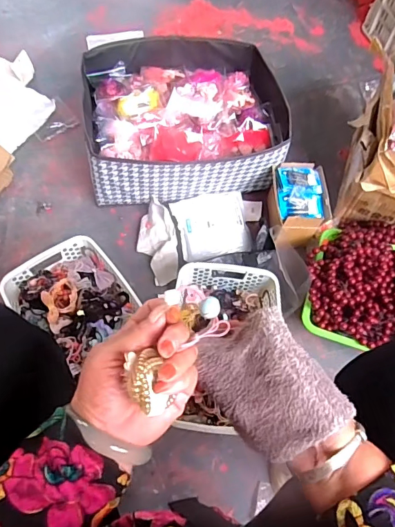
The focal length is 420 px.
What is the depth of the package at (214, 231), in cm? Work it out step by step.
Opposite edges: (171, 214), (242, 199)
Actual size ≈ 16.0 cm
Size in the image = √((242 − 171)² + (214 − 199)²) = 73 px
Distance = focal length × actual size / size in the image = 420 × 16.0 / 73 = 92.1 cm
